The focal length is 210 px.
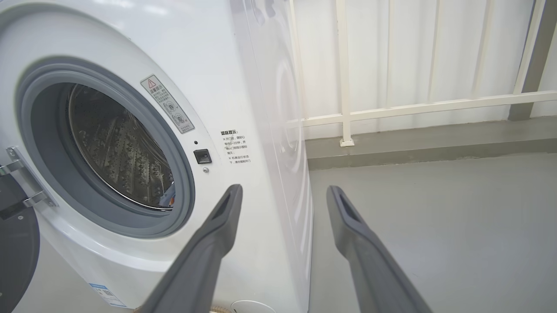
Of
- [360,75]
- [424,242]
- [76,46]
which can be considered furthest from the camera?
[360,75]

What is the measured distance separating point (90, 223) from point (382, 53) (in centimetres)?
110.4

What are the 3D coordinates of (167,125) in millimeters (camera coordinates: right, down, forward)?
(-156, -40, 290)

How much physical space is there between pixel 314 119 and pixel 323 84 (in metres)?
0.16

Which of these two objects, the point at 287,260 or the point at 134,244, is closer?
the point at 287,260

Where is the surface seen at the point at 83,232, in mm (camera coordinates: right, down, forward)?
(-429, 169, 440)

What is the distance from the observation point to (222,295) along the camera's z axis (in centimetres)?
42.5

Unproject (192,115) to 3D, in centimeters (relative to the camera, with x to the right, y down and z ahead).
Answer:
(-11.5, -5.0, 27.5)

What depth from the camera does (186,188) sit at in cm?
33.4

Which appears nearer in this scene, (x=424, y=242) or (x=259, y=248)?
(x=259, y=248)

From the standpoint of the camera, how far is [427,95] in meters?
0.95

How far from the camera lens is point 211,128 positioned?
0.26 metres

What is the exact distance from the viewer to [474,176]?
825 millimetres

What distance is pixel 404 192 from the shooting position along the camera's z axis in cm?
81.5

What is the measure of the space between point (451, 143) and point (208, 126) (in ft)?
3.49

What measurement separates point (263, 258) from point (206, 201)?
0.438 feet

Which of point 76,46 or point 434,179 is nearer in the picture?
point 76,46

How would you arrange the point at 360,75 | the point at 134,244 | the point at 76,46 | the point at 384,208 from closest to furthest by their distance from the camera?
the point at 76,46
the point at 134,244
the point at 384,208
the point at 360,75

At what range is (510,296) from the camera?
0.43m

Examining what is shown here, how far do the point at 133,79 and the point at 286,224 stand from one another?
300 mm

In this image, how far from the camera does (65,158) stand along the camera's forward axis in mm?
401

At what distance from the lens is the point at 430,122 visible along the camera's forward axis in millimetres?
1039

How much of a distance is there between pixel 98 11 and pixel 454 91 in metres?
1.20
